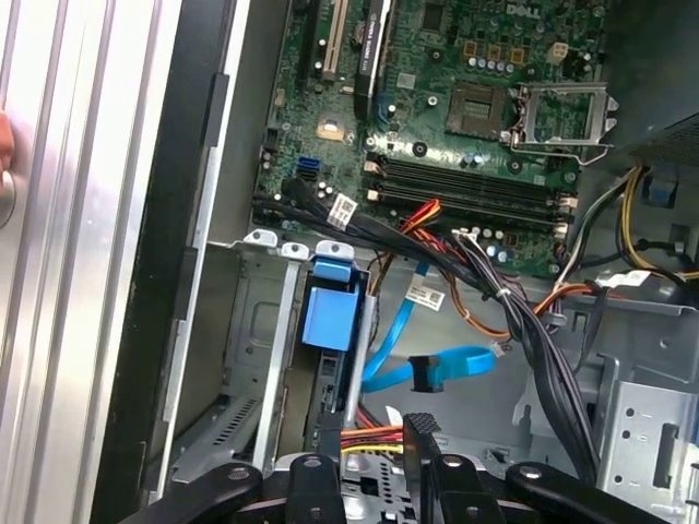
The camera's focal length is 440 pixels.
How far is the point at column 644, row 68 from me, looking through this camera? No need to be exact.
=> 28 cm
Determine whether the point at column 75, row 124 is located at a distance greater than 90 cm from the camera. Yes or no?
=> no
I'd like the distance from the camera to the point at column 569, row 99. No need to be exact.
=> 33 cm
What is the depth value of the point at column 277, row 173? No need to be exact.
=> 34 cm
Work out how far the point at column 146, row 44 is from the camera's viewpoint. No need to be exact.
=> 36 cm
